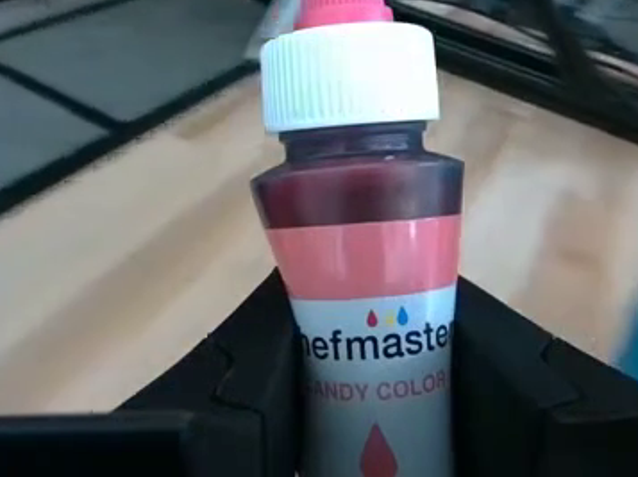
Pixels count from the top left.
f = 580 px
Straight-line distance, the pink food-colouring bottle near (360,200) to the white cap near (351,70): 1.8 centimetres.
